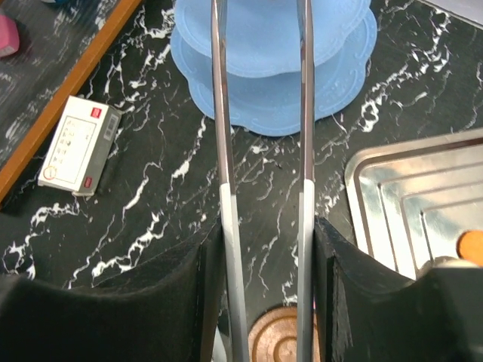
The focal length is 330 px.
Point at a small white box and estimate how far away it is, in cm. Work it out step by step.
Location: (88, 124)
Edge pixels: (64, 189), (95, 103)
Span in the image = √((95 − 64)² + (189 − 103)²) = 91 px
True span ≈ 11.1 cm
Distance = focal length × true span / span in the image = 330 × 11.1 / 91 = 40.3 cm
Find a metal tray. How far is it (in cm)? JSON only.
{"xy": [428, 184], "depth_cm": 40.8}
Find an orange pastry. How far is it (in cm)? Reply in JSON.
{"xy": [475, 246], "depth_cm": 38.9}
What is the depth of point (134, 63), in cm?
44.3
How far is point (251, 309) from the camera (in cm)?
39.6
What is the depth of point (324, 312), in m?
0.094
